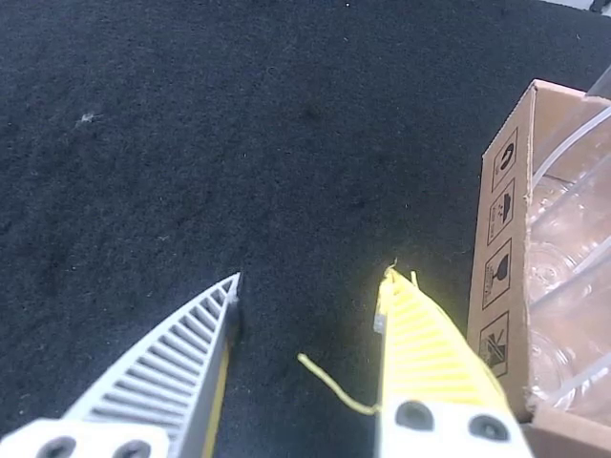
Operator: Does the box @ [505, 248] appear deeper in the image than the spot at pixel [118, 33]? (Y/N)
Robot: N.
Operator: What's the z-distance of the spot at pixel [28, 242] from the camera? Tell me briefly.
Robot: Depth: 18.8 centimetres.
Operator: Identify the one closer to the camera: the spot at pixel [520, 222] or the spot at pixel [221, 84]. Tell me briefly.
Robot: the spot at pixel [520, 222]
